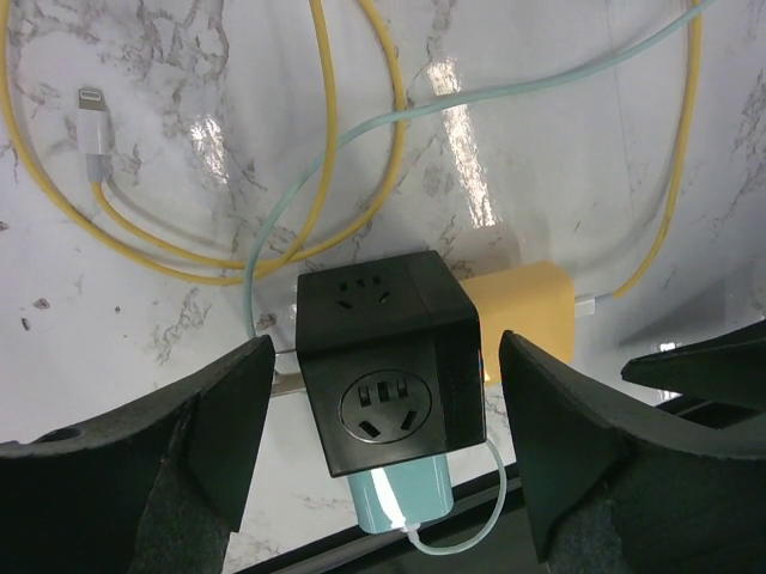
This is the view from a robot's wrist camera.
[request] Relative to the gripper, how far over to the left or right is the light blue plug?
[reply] 0.6 cm to the right
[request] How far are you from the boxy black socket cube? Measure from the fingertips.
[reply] 0.5 cm
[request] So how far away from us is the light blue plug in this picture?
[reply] 18.7 cm
